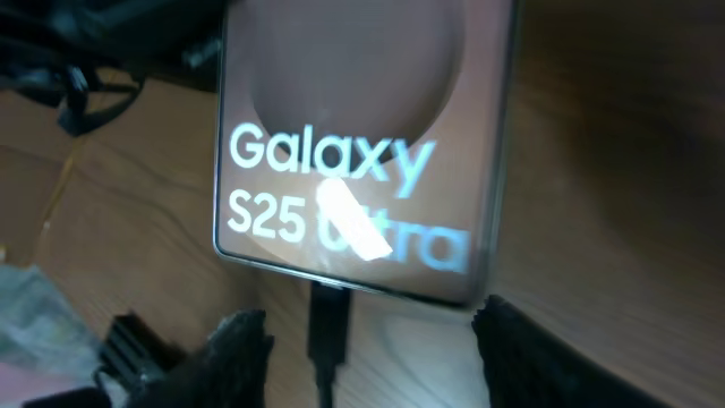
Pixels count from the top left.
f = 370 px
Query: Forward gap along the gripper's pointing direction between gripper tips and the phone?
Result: 2.1 centimeters
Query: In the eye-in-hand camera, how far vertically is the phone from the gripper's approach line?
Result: Up: 6.1 centimeters
